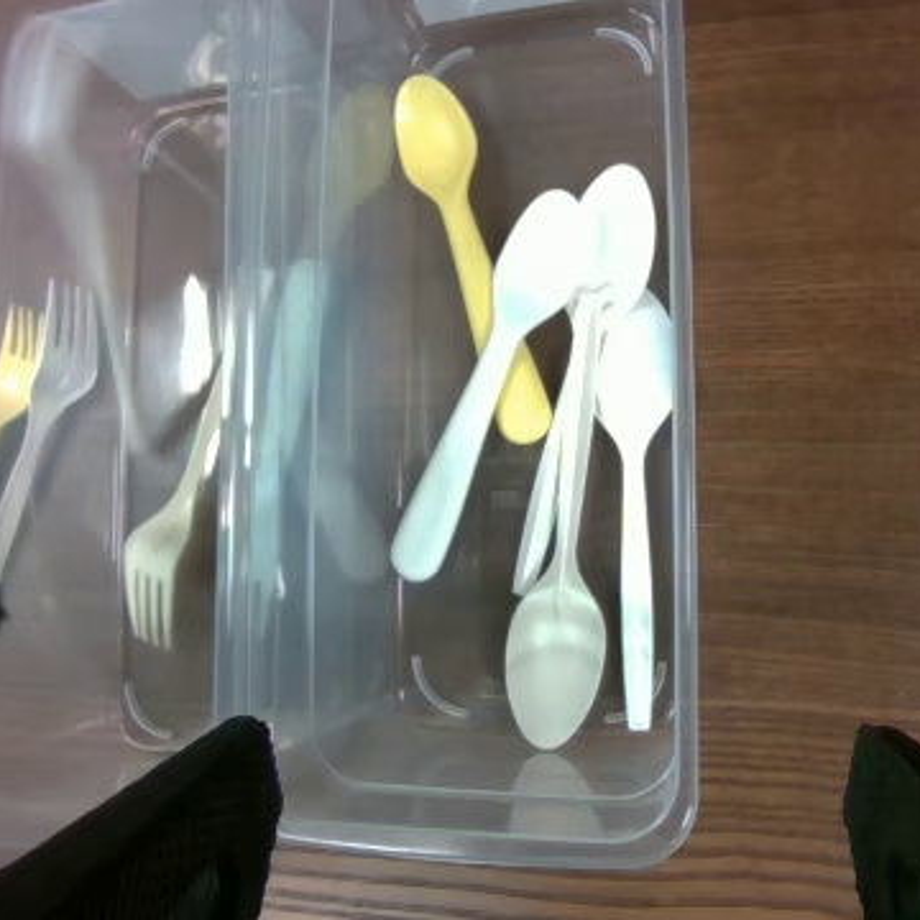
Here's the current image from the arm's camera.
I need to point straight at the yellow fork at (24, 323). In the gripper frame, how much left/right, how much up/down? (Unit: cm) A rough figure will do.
Go 26 centimetres left and 3 centimetres down.
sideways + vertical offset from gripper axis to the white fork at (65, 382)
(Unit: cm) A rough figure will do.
You'd move 23 centimetres left and 5 centimetres down.
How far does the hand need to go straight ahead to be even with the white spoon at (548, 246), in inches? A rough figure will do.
Approximately 10 inches.
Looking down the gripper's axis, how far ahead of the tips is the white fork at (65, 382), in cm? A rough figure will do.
About 29 centimetres.
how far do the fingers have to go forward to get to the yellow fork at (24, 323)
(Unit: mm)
It's 308 millimetres.
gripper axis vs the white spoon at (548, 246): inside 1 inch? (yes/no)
Yes.
